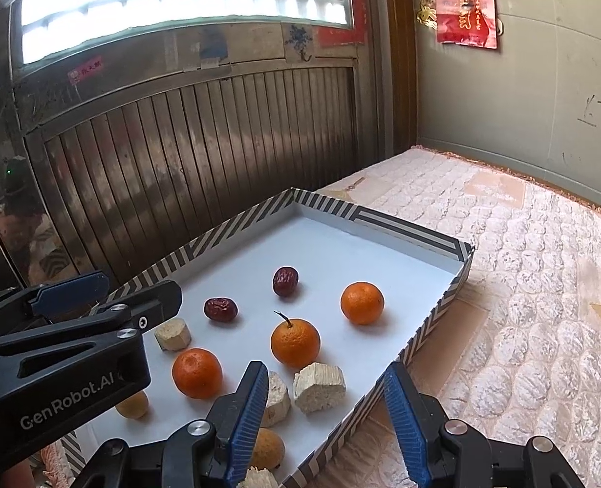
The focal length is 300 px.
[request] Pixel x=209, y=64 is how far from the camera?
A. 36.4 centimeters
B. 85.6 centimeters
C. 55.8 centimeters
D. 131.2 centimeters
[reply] A
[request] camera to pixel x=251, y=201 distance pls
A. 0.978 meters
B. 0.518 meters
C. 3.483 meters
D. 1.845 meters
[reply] B
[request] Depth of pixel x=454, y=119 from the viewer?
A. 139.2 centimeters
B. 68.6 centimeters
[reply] B
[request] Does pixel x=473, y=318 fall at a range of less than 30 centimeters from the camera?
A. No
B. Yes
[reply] B
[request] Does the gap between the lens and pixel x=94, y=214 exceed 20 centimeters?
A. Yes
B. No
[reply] A
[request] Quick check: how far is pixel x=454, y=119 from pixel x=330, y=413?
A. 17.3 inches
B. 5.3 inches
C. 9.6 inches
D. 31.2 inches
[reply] D
